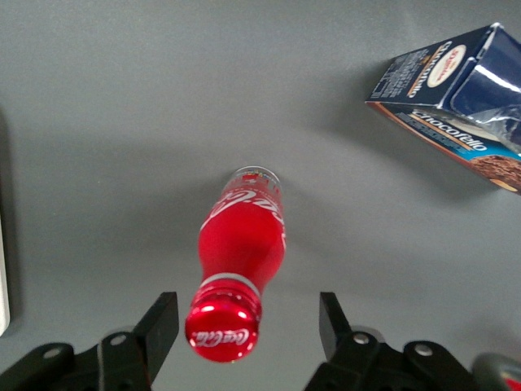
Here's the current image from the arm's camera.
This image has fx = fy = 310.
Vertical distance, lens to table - 280 millimeters.
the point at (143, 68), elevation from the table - 0 millimeters.
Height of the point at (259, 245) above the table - 133 millimeters.
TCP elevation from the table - 148 millimeters.
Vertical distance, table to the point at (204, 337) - 184 millimeters.
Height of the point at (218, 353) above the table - 185 millimeters.
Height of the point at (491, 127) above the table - 121 millimeters.
